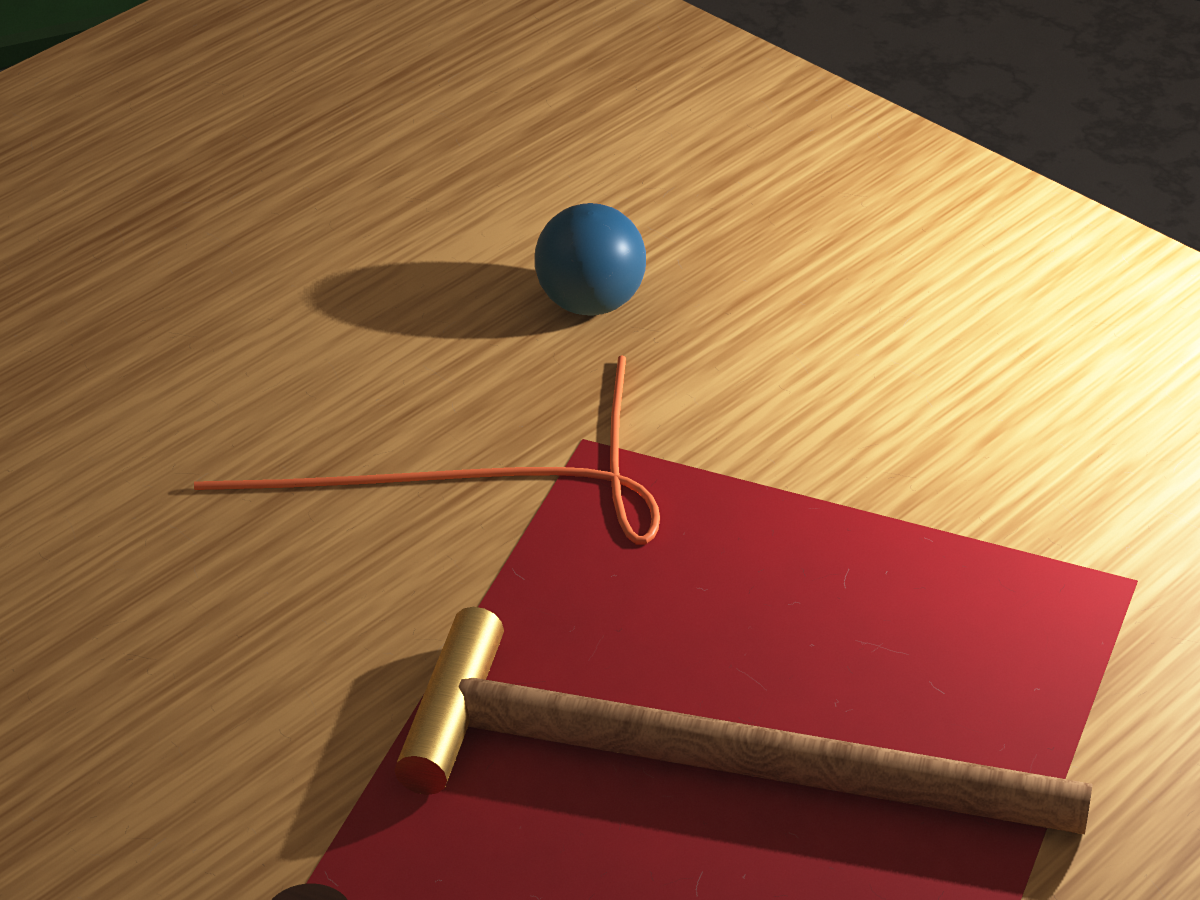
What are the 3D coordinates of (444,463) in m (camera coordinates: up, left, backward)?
(-0.008, 0.087, -1.624)

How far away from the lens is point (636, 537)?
156.9cm

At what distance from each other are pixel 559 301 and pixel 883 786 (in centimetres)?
42.1

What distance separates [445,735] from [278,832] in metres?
0.094

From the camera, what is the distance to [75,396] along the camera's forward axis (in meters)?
1.668

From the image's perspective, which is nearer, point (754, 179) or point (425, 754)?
point (425, 754)

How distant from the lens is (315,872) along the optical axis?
1.388m

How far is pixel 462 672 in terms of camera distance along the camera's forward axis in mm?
1458

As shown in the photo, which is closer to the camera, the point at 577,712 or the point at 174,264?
the point at 577,712

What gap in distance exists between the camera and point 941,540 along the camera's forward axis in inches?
62.05

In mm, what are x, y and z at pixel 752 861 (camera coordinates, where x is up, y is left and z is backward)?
(-199, -74, -1396)

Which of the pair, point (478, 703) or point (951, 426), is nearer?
point (478, 703)

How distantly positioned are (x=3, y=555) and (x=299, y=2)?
58.6 cm

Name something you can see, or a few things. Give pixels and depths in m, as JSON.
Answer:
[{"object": "hammer", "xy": [704, 743], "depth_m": 1.426}]

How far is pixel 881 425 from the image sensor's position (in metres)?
1.653

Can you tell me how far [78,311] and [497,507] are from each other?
12.25 inches

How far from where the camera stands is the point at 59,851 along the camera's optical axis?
139.8cm

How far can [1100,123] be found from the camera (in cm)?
302.2
